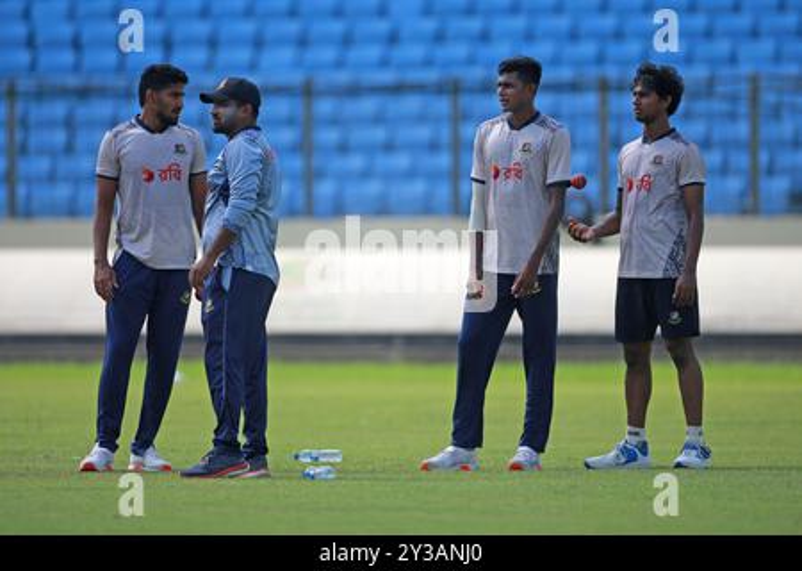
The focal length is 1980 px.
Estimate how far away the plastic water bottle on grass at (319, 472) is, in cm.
1010.9
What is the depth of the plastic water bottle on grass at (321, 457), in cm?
1107.8
